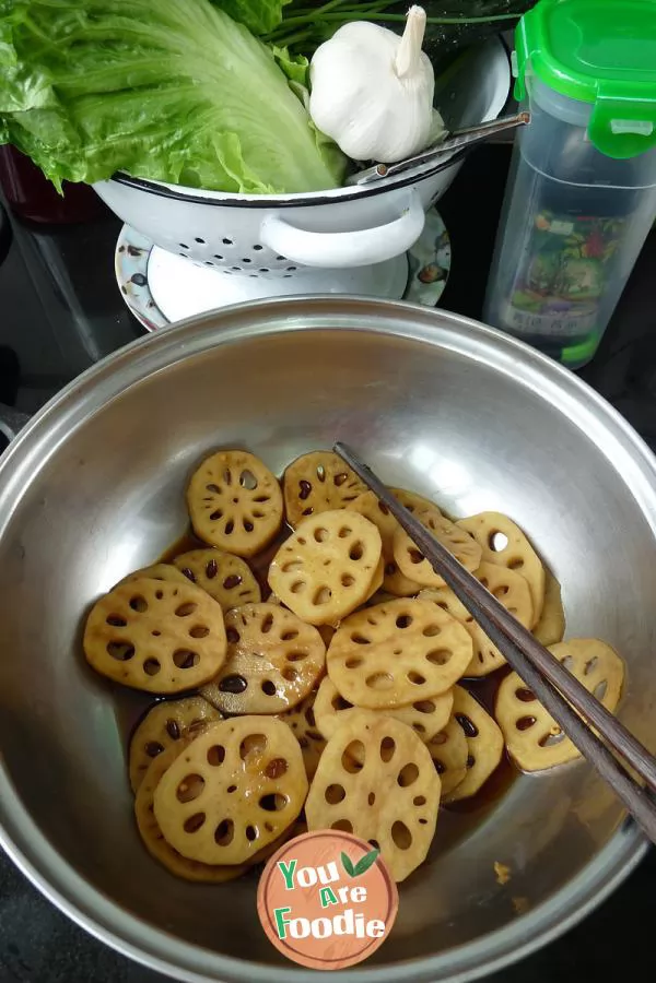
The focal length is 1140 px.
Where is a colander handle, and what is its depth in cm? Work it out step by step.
Location: (348, 240)
Endpoints: (265, 245), (420, 232)
Apparent span = √((420 - 265)² + (245 - 232)²) = 156 px
True span ≈ 7.4 cm
Distance = focal length × true span / apparent span = 1140 × 7.4 / 156 = 54.1 cm
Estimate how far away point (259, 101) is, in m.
0.551
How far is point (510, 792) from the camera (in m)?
0.537
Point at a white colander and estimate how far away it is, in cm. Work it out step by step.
Location: (311, 222)
Endpoints: (156, 264), (504, 104)
Apparent span = √((504 - 156)² + (264 - 104)²) = 383 px
True span ≈ 18.7 cm
Distance = focal length × true span / apparent span = 1140 × 18.7 / 383 = 55.7 cm
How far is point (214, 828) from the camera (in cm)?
50.5
